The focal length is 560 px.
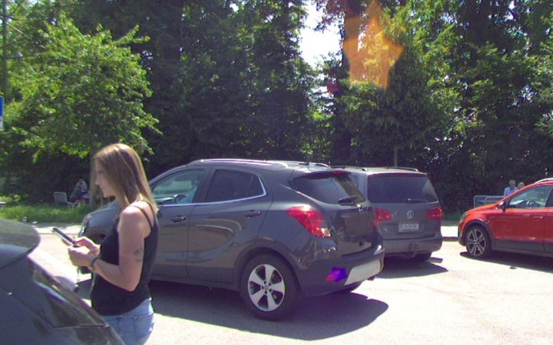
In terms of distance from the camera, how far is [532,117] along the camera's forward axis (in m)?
23.5

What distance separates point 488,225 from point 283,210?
17.8 feet

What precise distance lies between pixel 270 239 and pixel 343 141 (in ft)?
78.7

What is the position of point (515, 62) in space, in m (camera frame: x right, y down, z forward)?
(10.48, -4.65, 23.80)

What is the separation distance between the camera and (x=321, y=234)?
5.73 meters

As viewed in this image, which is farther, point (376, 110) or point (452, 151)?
point (452, 151)

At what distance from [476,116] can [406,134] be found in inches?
403

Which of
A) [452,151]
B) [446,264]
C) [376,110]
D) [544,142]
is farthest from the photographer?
[452,151]

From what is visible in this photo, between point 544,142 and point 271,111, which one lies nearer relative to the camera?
point 544,142

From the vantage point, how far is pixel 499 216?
9.61m

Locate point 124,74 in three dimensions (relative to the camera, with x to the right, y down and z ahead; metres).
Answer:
(-5.04, -3.17, 19.47)

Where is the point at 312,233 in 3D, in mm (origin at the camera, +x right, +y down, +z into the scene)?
(375, 588, 5655)

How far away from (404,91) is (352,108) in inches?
69.2

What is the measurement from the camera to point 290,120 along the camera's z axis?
91.8ft

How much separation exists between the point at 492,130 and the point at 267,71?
34.4 feet

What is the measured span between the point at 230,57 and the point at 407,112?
48.8ft

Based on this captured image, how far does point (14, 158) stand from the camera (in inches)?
1243

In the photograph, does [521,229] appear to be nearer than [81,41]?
Yes

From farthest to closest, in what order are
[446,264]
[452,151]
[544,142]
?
1. [452,151]
2. [544,142]
3. [446,264]

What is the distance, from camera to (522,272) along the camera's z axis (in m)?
8.36

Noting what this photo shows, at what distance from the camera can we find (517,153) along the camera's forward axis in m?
23.4

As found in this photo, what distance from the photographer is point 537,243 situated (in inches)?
349

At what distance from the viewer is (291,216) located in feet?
18.9
